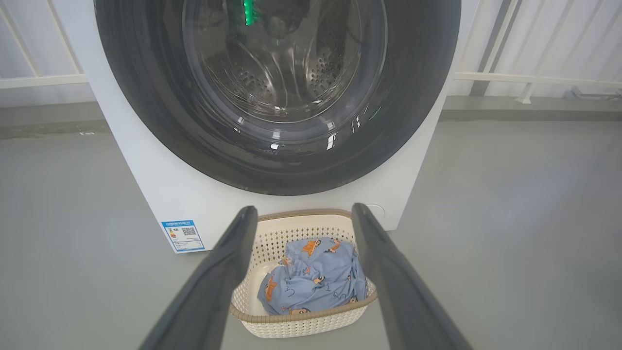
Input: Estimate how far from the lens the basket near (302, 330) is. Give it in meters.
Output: About 0.400 meters.
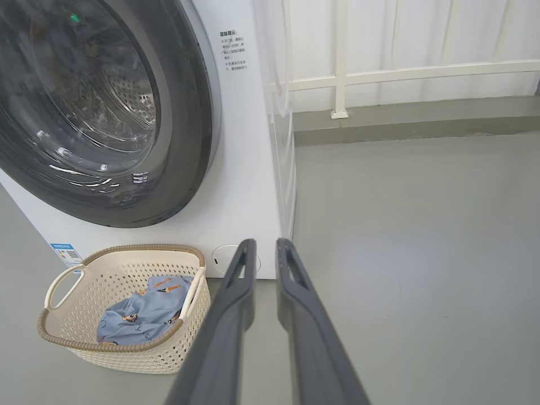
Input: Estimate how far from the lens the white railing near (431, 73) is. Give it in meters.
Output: About 1.074 meters.
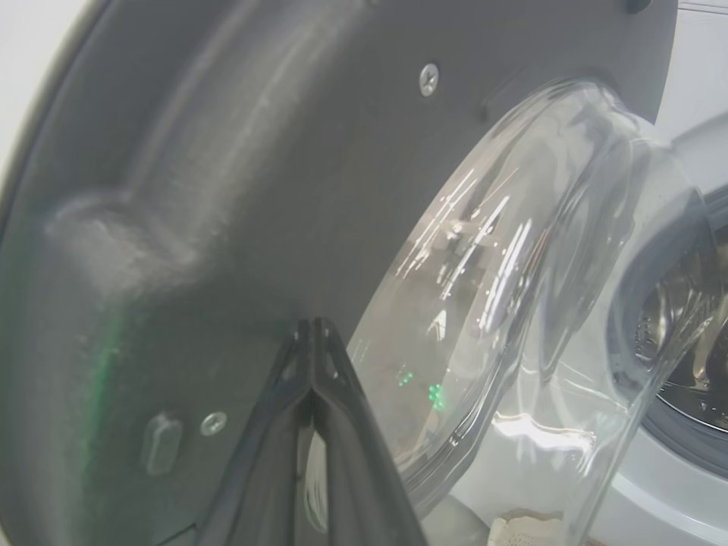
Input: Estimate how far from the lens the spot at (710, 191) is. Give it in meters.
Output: About 0.334 meters.
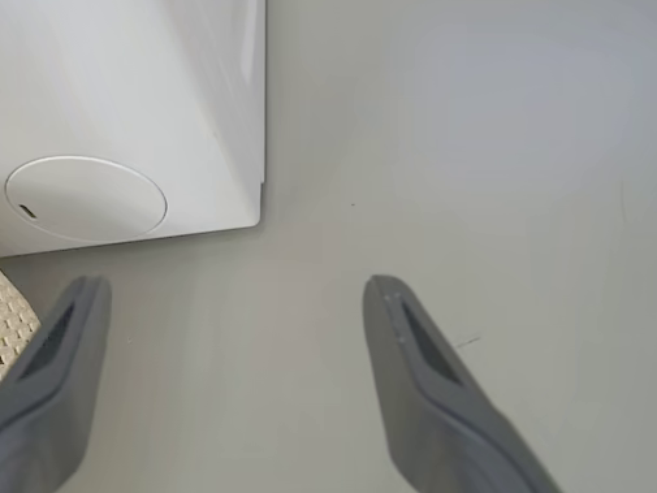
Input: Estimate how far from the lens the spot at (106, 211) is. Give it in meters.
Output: About 0.401 meters.
